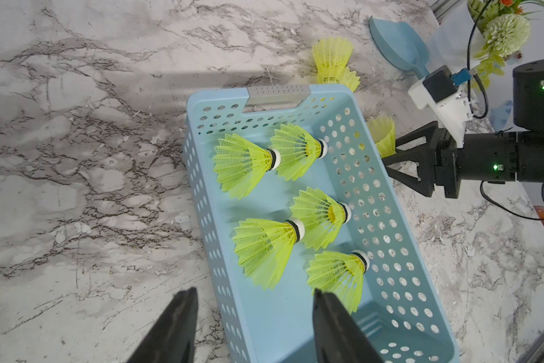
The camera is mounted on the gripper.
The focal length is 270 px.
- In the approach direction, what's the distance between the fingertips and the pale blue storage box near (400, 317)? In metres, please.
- Roughly 0.127 m ahead of the tips.
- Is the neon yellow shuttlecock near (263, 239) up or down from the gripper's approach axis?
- It's down in the gripper's frame.
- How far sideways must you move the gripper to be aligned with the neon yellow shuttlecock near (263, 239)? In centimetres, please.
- 1.1 cm to the right, approximately.
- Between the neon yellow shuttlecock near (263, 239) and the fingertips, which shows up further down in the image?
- In the image, the fingertips appear further down.
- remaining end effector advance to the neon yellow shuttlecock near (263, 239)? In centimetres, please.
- 13.5 cm.
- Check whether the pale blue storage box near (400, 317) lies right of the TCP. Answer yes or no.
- yes
